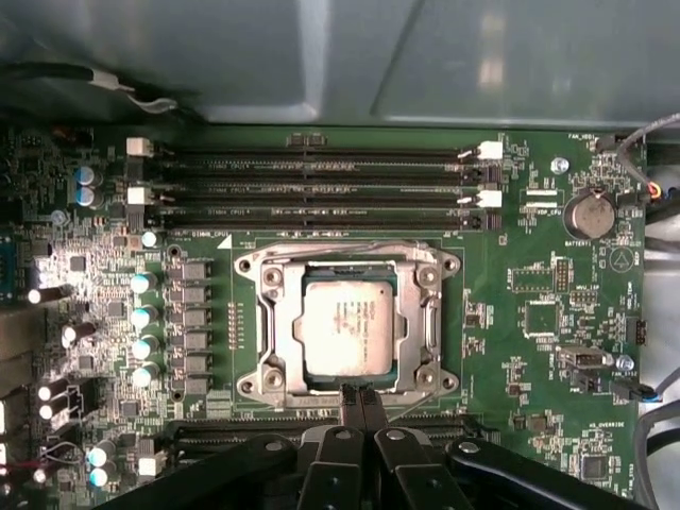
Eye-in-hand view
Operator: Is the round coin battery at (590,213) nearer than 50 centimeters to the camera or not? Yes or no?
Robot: Yes.
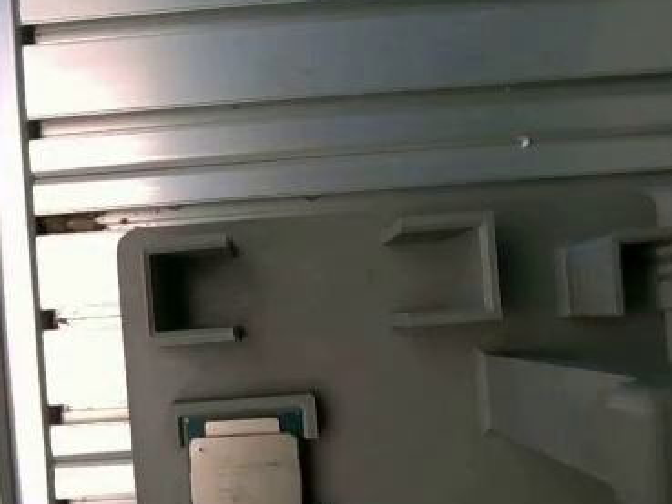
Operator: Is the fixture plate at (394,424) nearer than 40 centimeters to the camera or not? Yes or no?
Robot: Yes.
